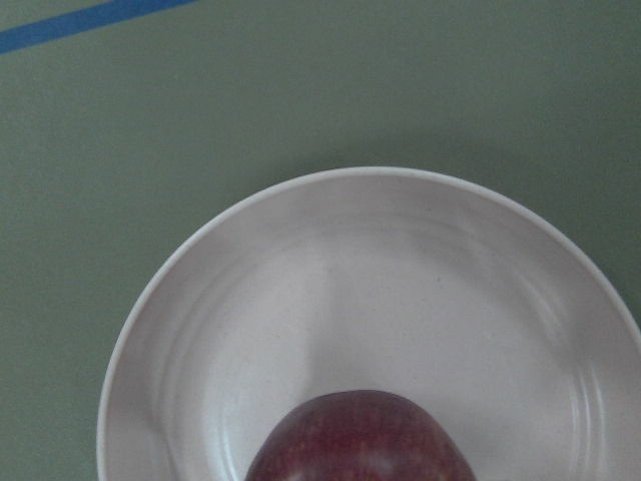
Estimate the distance that separates the surface at (173, 408) and the surface at (101, 189).
It comes to 96 millimeters.

The surface at (23, 81) — depth?
201 millimeters, roughly.

Report the depth value at the surface at (424, 193).
It's roughly 168 millimeters from the lens.

How far does the camera sit from the surface at (119, 295)?
Its depth is about 197 millimeters.

